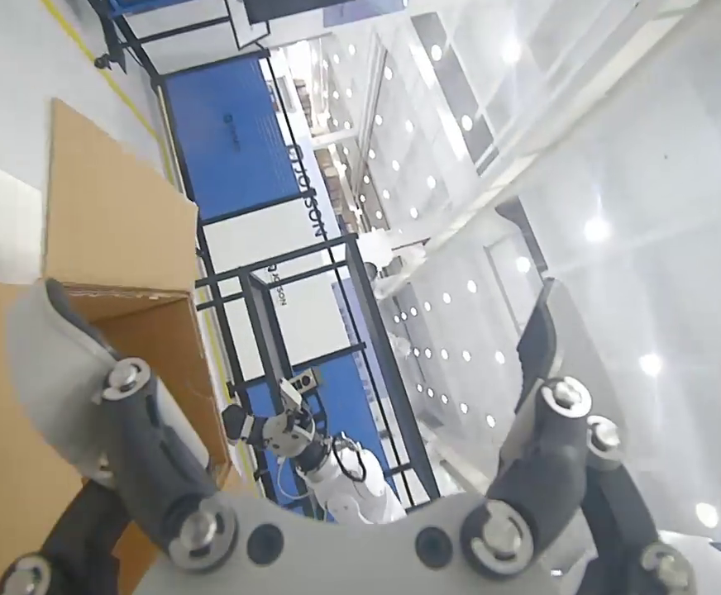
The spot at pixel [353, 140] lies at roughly 606.9 centimeters from the camera.
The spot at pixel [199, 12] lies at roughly 275.8 centimeters from the camera.
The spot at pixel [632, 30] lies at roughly 374.0 centimeters from the camera.
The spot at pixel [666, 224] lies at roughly 433.1 centimeters from the camera.
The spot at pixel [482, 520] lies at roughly 6.1 centimeters from the camera.
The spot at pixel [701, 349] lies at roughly 431.4 centimeters from the camera.
